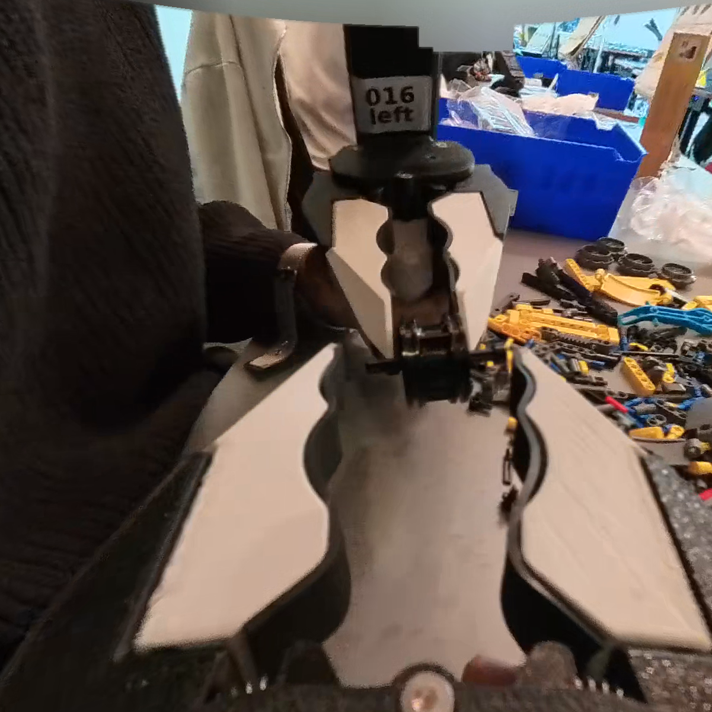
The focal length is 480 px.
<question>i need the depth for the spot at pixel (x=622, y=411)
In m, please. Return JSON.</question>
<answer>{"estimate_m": 0.279}</answer>
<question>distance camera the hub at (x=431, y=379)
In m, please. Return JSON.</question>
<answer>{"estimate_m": 0.153}</answer>
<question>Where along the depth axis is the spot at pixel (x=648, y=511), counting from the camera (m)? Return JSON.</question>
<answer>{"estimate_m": 0.071}</answer>
